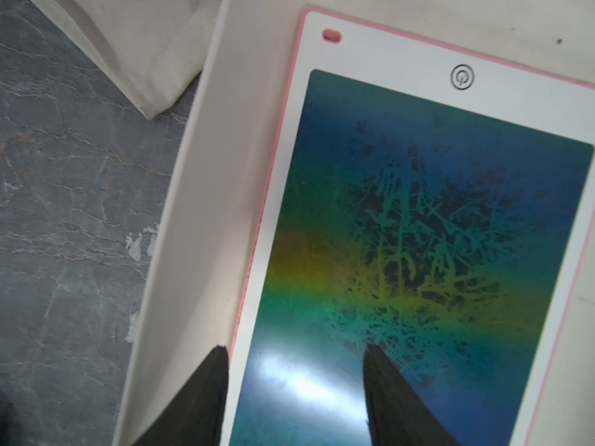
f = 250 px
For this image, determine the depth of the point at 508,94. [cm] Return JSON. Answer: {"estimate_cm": 14.3}
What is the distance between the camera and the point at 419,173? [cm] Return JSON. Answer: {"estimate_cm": 14.5}
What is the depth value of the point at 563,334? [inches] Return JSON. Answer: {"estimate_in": 6.3}
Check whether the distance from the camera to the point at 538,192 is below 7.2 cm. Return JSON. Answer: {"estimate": false}
